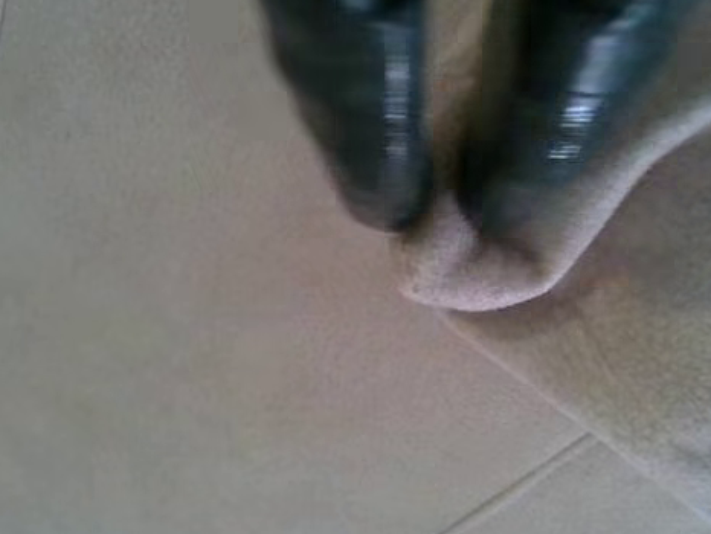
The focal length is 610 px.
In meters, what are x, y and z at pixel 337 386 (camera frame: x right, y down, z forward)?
(-0.008, 0.052, 0.267)

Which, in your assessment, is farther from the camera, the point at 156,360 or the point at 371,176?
the point at 156,360

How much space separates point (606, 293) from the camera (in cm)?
10.8

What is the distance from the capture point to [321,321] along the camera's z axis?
0.25 m

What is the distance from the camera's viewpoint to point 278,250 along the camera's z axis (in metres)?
0.24

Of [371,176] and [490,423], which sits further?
[490,423]

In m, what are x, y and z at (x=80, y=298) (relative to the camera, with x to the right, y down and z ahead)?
(-0.126, 0.014, 0.287)

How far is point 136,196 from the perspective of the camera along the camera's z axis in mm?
246

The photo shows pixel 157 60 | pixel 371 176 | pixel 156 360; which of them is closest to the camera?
pixel 371 176

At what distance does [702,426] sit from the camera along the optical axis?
4.15 inches

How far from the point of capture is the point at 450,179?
90mm

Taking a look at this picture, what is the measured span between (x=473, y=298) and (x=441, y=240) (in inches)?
0.54

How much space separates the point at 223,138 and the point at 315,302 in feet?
0.24

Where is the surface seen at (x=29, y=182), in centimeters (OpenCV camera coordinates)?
(-13.7, -3.6, 26.3)

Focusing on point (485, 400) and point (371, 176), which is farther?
point (485, 400)

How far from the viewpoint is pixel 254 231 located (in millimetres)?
237

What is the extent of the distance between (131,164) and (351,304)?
0.10 m

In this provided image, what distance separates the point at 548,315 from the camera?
11.9cm

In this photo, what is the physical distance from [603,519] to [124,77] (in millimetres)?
262

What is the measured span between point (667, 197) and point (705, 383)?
3.3cm

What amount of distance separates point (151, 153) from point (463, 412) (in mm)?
157

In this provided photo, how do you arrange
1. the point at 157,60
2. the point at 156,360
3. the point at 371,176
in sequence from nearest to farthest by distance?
the point at 371,176 → the point at 157,60 → the point at 156,360

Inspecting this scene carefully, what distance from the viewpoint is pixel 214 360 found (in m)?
0.28
